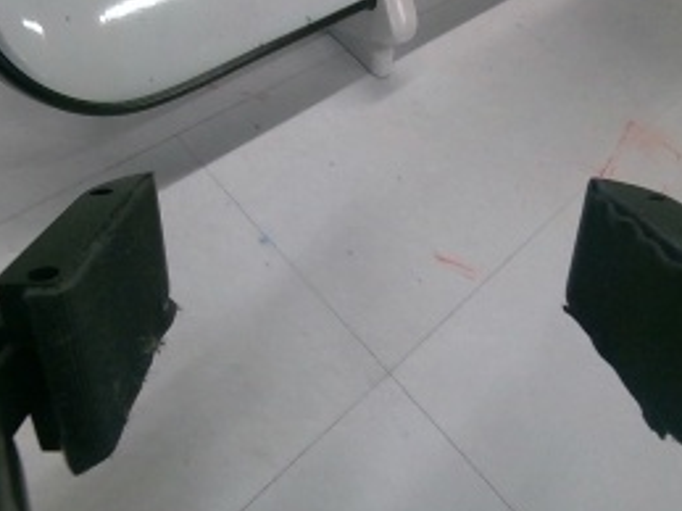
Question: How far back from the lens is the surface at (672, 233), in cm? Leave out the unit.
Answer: 8.6

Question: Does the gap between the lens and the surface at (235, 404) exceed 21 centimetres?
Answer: Nope

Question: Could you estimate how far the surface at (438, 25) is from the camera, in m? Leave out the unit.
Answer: 0.225

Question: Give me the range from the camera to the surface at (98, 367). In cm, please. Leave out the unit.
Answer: 7.6

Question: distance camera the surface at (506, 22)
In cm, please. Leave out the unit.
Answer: 23.9

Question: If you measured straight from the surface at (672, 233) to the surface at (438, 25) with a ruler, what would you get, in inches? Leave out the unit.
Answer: 6.5

